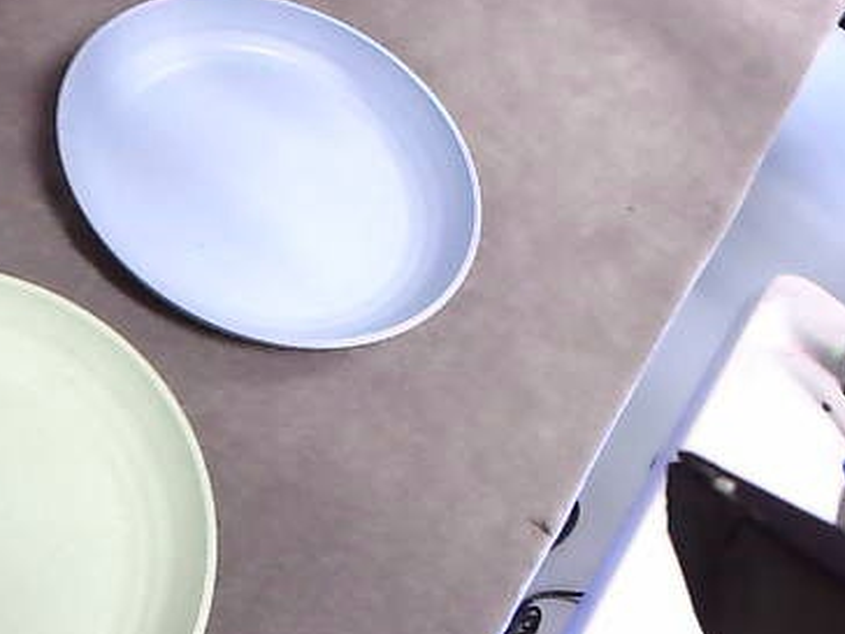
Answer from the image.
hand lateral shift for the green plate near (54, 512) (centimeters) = left by 9.2
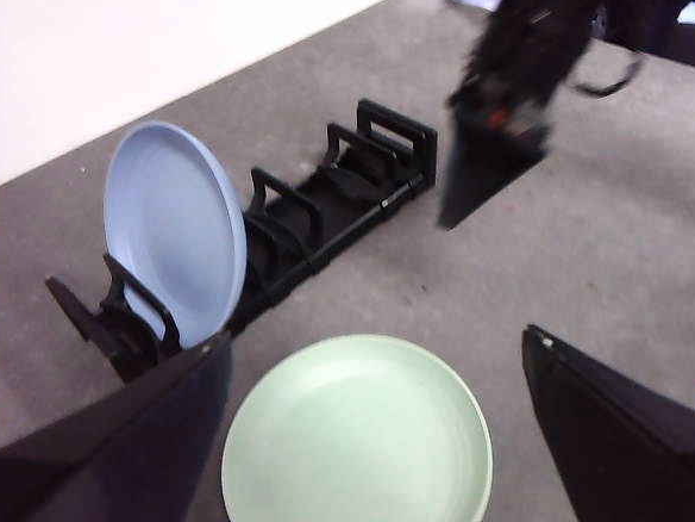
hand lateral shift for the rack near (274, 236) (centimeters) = left by 9.7
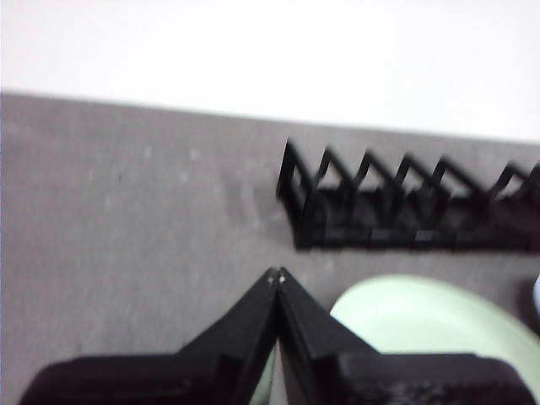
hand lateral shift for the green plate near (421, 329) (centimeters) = right by 12.7
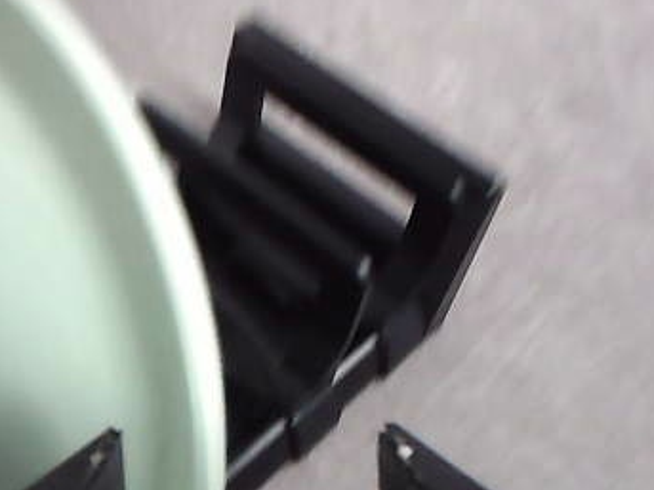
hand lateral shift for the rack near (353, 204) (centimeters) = right by 3.7
